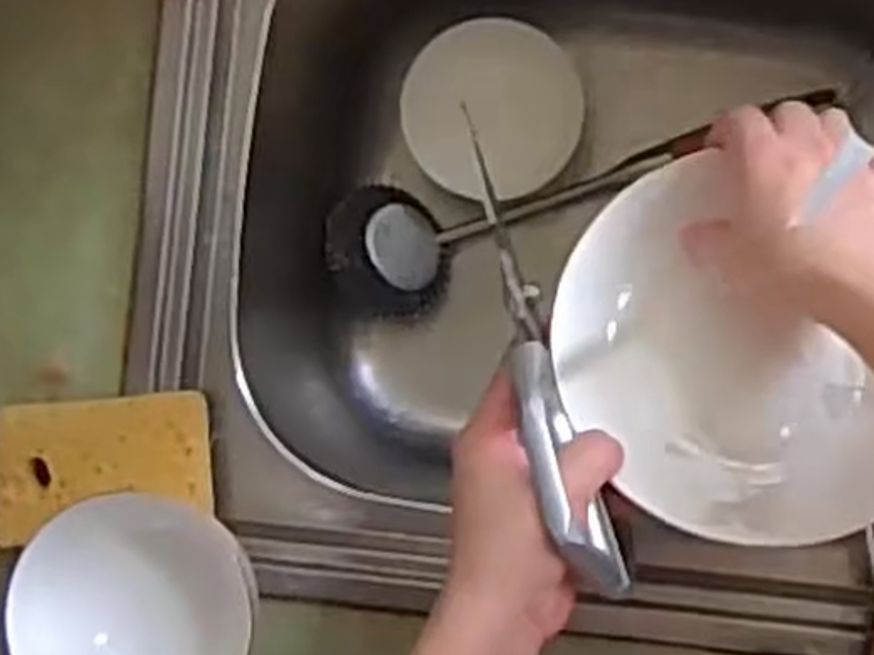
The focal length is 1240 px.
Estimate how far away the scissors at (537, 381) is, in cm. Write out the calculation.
Edge pixels: (461, 102), (628, 594)
Real size across the line of sight: about 21.8 cm
Size in the image = sqrt((628 - 461)^2 + (594 - 102)^2) = 520 px
Distance from the camera = focal length * real size / size in the image = 1240 * 21.8 / 520 = 52.0 cm
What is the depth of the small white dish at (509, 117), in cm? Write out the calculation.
Edge pixels: (399, 109), (585, 109)
Real size across the line of sight: about 11.7 cm
Size in the image = 585 - 399 = 186 px
Distance from the camera = focal length * real size / size in the image = 1240 * 11.7 / 186 = 78.0 cm
